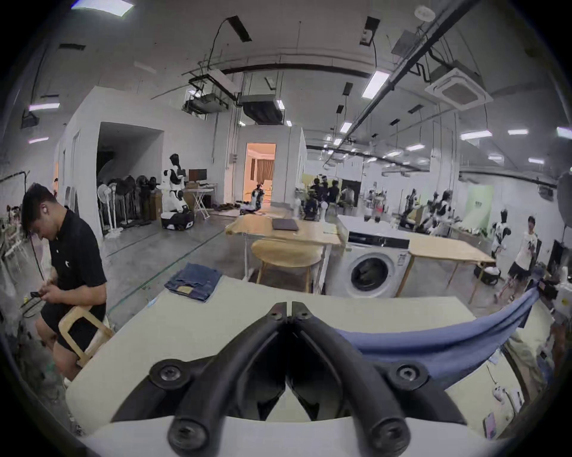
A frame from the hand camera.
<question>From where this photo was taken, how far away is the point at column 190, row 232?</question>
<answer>307 cm</answer>
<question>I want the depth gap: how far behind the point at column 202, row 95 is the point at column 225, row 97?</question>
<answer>73 cm</answer>
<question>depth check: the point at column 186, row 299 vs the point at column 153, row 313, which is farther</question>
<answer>the point at column 186, row 299</answer>
